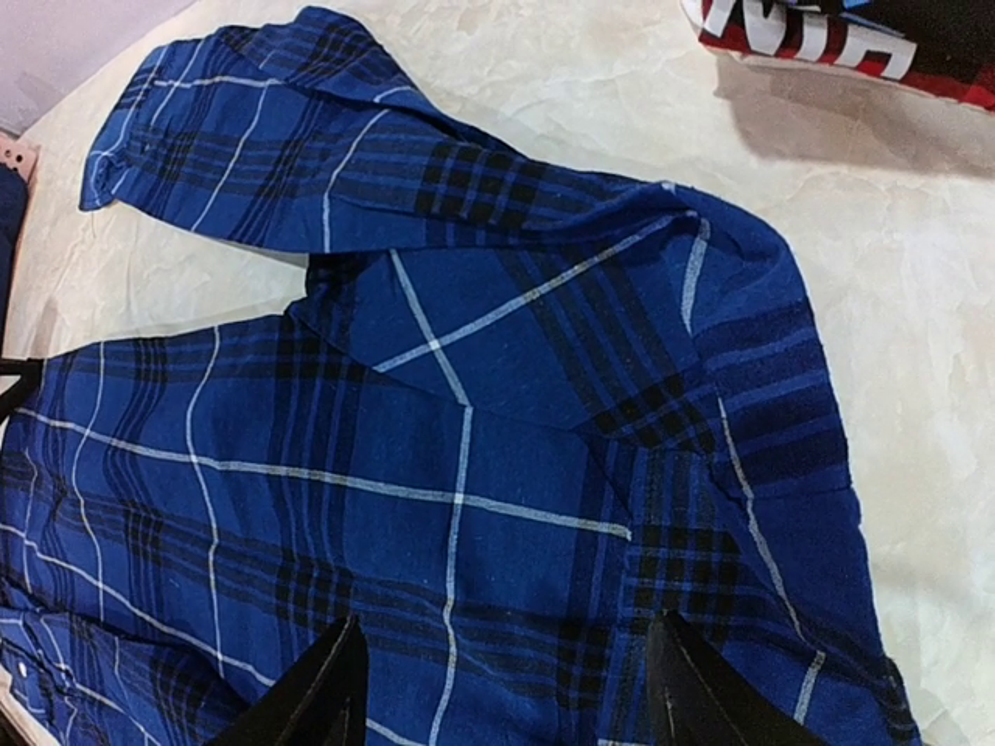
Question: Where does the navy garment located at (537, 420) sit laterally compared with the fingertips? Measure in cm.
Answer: Right 1.1 centimeters

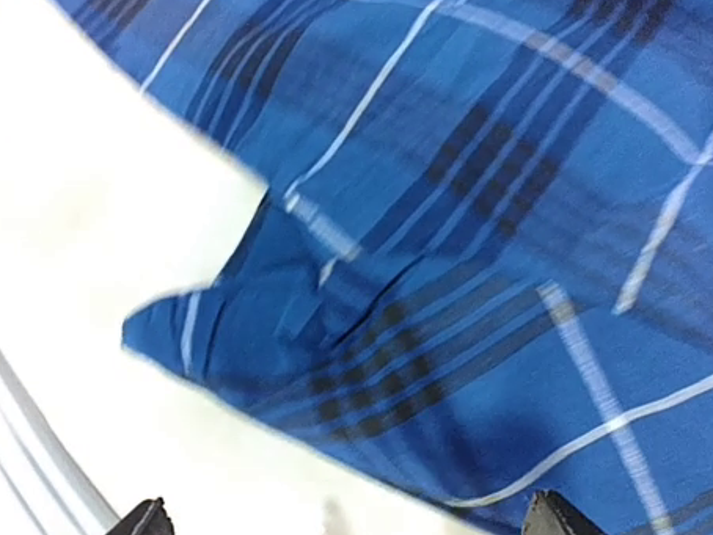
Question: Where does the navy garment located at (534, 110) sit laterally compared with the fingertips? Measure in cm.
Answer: Right 6.7 centimeters

